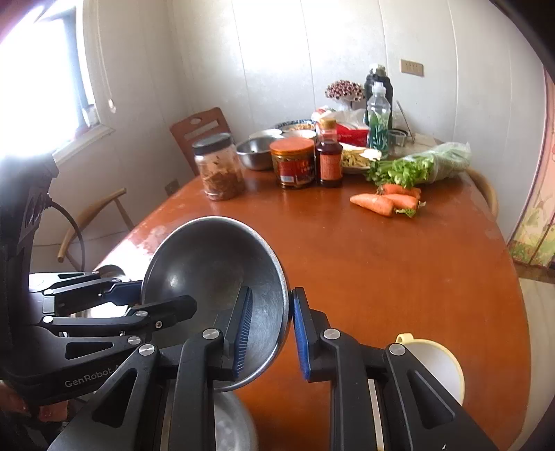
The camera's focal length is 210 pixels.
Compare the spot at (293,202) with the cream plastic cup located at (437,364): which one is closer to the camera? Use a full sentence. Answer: Between the cream plastic cup located at (437,364) and the spot at (293,202), the nearer to the camera turns out to be the cream plastic cup located at (437,364).
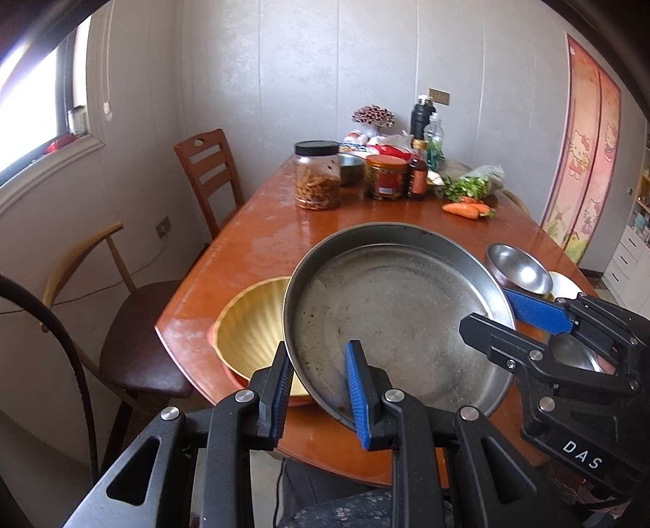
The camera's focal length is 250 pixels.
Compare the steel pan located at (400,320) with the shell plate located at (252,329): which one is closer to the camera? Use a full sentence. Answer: Between the shell plate located at (252,329) and the steel pan located at (400,320), the nearer to the camera turns out to be the steel pan.
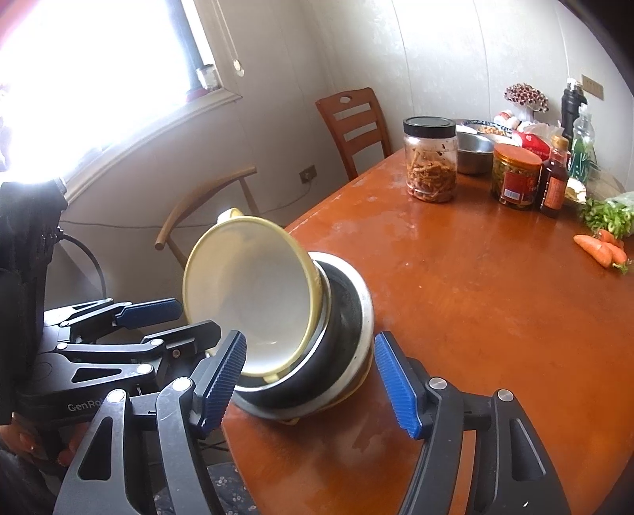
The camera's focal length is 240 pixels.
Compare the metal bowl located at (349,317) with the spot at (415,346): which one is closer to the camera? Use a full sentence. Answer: Between the spot at (415,346) and the metal bowl located at (349,317), the nearer to the camera turns out to be the metal bowl located at (349,317).
